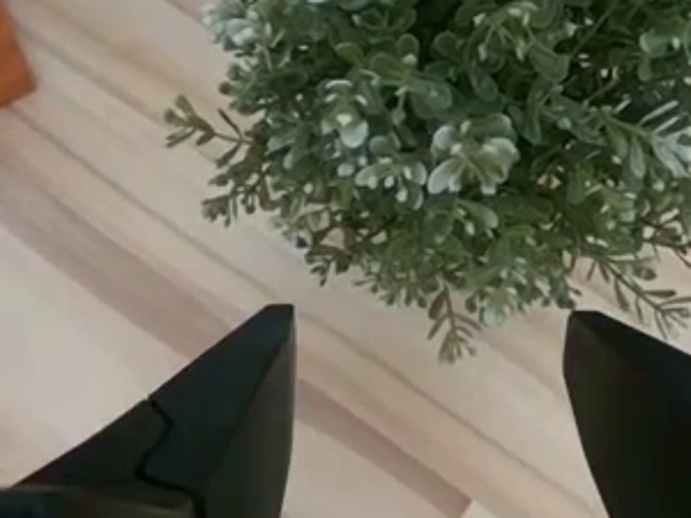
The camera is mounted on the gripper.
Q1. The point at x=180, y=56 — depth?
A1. about 39 centimeters

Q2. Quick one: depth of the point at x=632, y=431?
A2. about 9 centimeters

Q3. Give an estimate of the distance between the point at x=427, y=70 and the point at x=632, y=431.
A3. about 11 centimeters

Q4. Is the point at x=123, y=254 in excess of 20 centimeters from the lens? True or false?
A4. true

